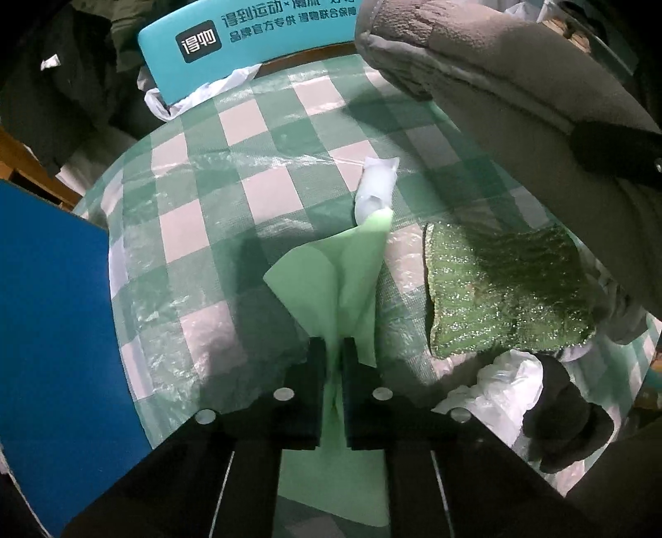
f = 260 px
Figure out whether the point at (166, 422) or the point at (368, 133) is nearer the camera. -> The point at (166, 422)
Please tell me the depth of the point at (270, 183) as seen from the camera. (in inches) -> 5.7 inches
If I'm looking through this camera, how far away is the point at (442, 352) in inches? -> 4.8 inches
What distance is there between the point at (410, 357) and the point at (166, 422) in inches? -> 5.7 inches
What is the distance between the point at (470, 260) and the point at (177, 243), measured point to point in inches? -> 6.8 inches
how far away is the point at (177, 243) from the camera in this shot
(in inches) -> 5.2 inches
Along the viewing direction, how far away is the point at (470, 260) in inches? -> 5.0 inches
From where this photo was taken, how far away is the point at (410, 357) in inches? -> 5.0 inches
